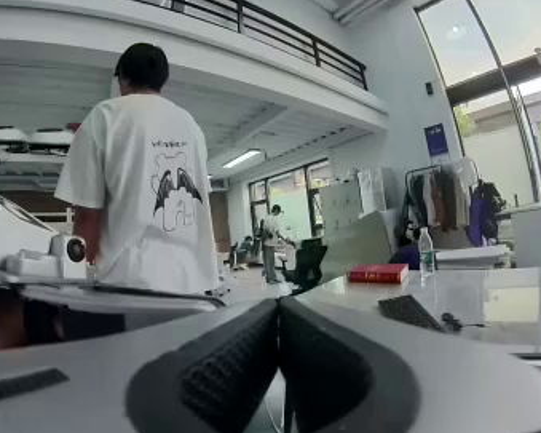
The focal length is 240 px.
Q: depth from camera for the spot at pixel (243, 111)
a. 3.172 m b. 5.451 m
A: a.
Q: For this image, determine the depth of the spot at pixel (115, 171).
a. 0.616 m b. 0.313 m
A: a.
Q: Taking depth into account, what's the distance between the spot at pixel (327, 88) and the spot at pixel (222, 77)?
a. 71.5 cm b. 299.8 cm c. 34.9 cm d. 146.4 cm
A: d.
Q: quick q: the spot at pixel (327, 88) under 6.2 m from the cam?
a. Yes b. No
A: a.
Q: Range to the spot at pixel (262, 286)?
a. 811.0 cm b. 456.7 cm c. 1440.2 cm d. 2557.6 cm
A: b.
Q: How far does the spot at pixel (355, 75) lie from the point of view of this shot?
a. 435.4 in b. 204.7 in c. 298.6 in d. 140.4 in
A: d.
